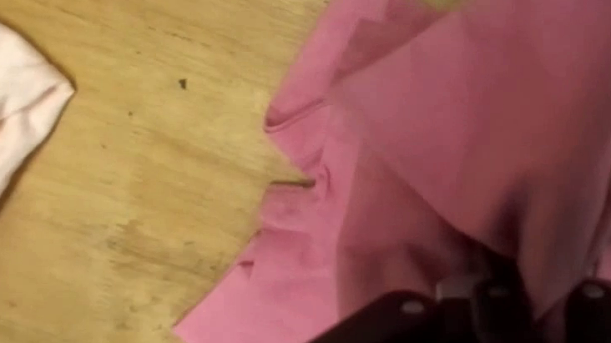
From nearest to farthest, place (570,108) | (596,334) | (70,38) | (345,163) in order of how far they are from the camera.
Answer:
(596,334) → (570,108) → (345,163) → (70,38)

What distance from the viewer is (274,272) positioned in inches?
11.09

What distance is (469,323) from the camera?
117 mm

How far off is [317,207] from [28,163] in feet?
0.44

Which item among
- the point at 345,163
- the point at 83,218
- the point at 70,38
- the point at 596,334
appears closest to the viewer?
the point at 596,334

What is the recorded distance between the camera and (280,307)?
287 millimetres

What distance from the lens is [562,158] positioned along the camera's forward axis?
136 millimetres

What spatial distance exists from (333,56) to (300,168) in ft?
0.17

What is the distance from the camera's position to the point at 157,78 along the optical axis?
275 mm

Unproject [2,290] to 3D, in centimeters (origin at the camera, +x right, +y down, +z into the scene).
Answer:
(-14.5, 5.8, 32.2)

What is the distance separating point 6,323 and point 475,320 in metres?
0.28

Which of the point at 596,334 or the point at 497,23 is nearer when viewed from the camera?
the point at 596,334

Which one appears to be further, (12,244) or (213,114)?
(12,244)

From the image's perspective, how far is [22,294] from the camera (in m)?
0.32

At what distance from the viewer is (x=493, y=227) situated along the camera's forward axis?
14.2 cm

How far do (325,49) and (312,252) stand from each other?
89mm

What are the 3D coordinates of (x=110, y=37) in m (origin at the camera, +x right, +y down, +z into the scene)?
(-0.080, -0.056, 0.274)

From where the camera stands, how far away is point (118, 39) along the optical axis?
274 mm

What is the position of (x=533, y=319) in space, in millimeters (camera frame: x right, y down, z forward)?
(46, 30, 119)

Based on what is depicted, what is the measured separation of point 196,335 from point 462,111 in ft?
0.65

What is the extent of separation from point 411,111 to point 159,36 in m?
0.14

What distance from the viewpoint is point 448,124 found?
16.1 cm

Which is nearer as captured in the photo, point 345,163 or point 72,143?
point 345,163
